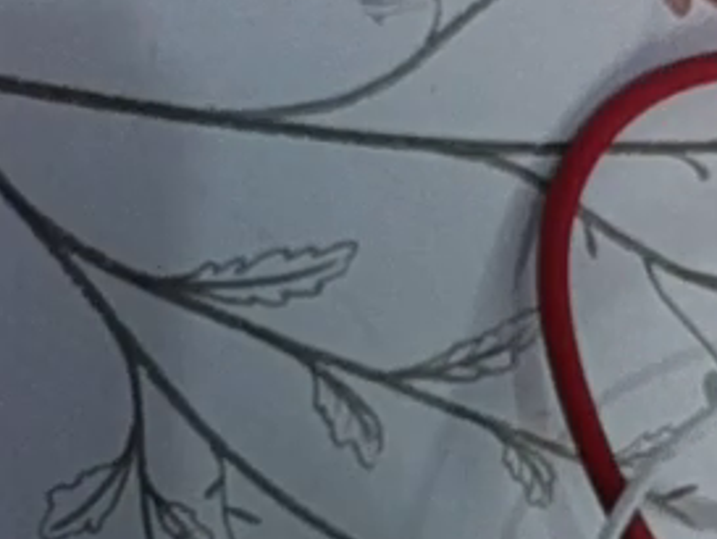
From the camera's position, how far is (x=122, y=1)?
0.076 meters

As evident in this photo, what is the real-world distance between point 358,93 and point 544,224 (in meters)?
0.022

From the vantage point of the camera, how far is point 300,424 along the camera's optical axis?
8.7cm

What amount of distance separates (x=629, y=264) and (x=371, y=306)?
29 millimetres

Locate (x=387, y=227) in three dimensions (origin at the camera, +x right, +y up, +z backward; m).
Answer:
(0.003, 0.004, -0.085)

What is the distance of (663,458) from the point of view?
0.321 ft

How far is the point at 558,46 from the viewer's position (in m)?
0.087

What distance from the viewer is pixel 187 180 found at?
3.14 inches

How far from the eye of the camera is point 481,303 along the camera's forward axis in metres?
0.089

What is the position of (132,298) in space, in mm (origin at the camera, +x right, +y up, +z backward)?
(-21, -3, -80)

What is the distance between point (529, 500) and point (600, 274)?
0.026 m

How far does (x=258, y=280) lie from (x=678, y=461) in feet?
0.178

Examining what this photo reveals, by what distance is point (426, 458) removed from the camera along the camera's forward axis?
0.298 ft

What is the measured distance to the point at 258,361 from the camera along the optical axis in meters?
0.085

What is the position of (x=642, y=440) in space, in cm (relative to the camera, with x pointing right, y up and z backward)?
(3.2, -1.9, -9.8)

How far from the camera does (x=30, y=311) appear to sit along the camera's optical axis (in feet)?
0.256

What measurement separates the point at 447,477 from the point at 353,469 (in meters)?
0.010
